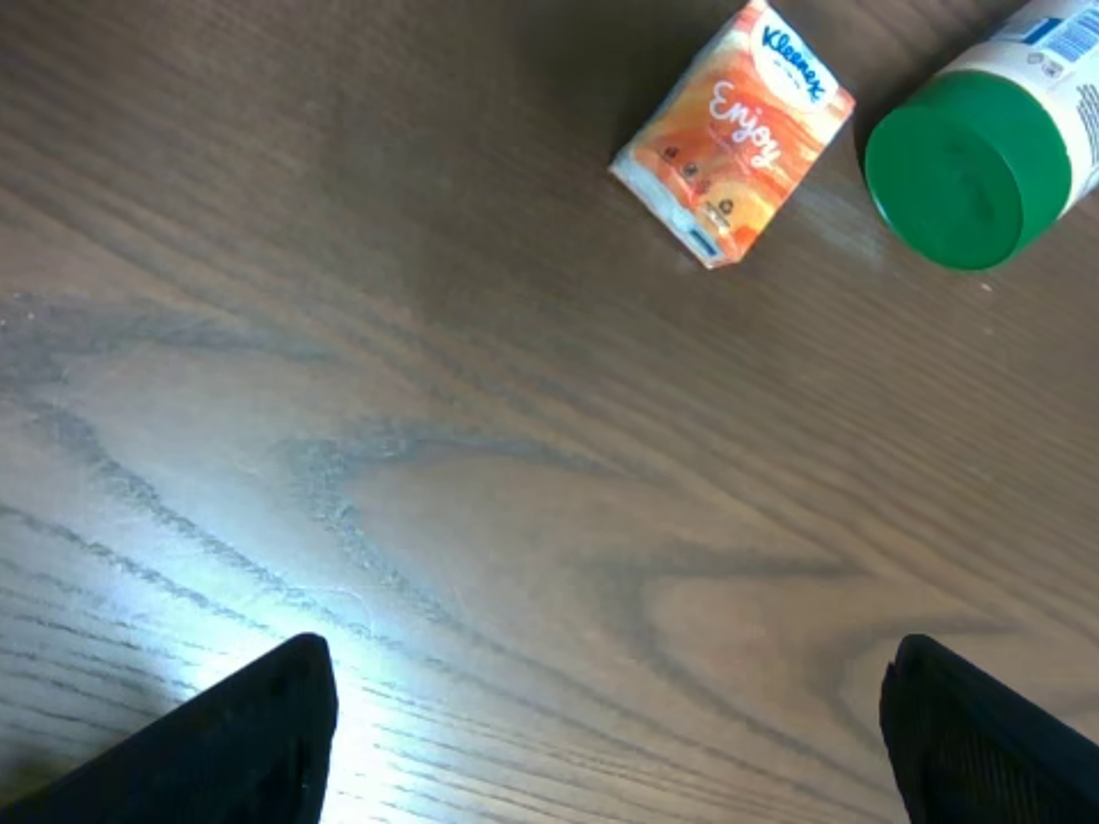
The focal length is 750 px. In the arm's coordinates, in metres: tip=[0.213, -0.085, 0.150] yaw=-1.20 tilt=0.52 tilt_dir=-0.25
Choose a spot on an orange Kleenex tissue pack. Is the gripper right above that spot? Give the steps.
Orange Kleenex tissue pack: at (715, 163)
Where the gripper would land: (450, 493)
Offset right in the picture ~ 0.079 m
Offset up in the picture ~ 0.107 m
Picture right, in the arm's axes = (cos(yaw), sin(yaw)) = (cos(-1.20), sin(-1.20)) = (0.362, -0.932)
Picture up, in the arm's axes = (-sin(yaw), cos(yaw)) = (0.932, 0.362)
Move = offset right * picture right + offset up * picture up = 0.079 * (0.362, -0.932) + 0.107 * (0.932, 0.362) = (0.128, -0.035) m
Goal = tip + move = (0.213, -0.085) + (0.128, -0.035) = (0.341, -0.120) m
Length of the move = sqrt(0.128**2 + (-0.035)**2) = 0.133 m
Lined up (within 0.02 m)? 0.133 >= 0.02, so no
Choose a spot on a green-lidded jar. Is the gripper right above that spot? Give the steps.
Green-lidded jar: at (1036, 115)
Where the gripper would land: (450, 493)
Offset right in the picture ~ 0.172 m
Offset up in the picture ~ 0.122 m
Picture right, in the arm's axes = (cos(yaw), sin(yaw)) = (cos(-1.20), sin(-1.20)) = (0.362, -0.932)
Picture up, in the arm's axes = (-sin(yaw), cos(yaw)) = (0.932, 0.362)
Move = offset right * picture right + offset up * picture up = 0.172 * (0.362, -0.932) + 0.122 * (0.932, 0.362) = (0.176, -0.116) m
Goal = tip + move = (0.213, -0.085) + (0.176, -0.116) = (0.389, -0.201) m
Length of the move = sqrt(0.176**2 + (-0.116)**2) = 0.211 m
Lined up (within 0.02 m)? 0.211 >= 0.02, so no
